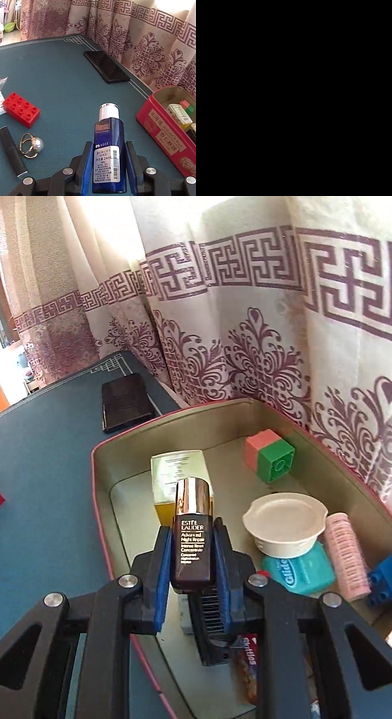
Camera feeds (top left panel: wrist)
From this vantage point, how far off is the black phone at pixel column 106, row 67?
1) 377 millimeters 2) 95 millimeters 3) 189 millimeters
1)
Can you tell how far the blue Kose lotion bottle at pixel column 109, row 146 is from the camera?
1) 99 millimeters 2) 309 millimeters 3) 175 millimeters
1)
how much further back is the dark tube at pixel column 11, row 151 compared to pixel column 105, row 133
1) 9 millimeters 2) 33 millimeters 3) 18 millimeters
2)
